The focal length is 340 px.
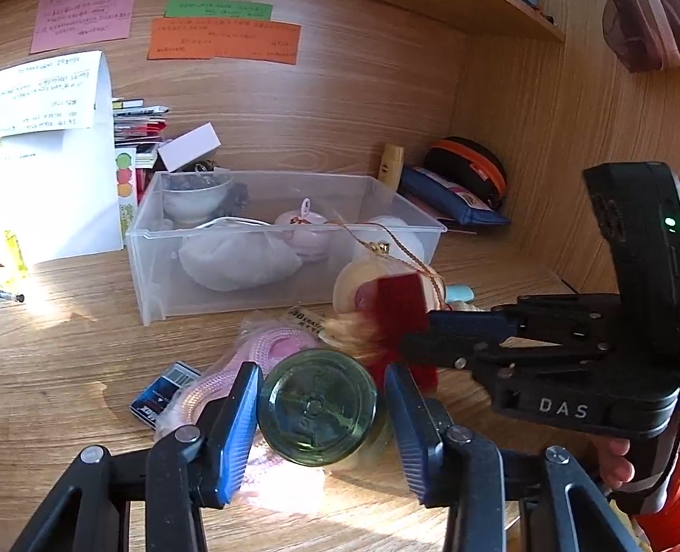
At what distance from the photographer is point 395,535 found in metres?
0.126

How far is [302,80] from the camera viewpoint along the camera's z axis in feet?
1.414

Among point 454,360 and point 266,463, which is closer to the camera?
point 266,463

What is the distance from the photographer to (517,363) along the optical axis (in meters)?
0.126

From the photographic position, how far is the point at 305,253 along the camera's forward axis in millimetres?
250

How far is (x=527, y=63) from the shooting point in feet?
1.298

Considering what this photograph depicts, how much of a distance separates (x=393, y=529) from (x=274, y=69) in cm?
51.5

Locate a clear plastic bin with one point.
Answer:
(271,231)

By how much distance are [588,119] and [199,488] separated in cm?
54.6

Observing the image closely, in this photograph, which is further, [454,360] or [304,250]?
[304,250]

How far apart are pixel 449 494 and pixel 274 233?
0.655ft

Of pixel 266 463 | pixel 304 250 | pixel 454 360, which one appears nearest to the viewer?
pixel 266 463

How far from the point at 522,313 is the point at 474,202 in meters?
0.320

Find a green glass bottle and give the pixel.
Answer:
(317, 406)

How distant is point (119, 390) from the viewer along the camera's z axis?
6.66 inches

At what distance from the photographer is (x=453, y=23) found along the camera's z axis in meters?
0.439

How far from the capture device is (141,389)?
17.5 centimetres

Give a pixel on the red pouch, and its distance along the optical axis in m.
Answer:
(399, 304), 0.195 m

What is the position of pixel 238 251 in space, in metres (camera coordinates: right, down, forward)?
(-0.072, -0.018, 0.229)

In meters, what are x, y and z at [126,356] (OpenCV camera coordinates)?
(-0.149, 0.056, 0.194)
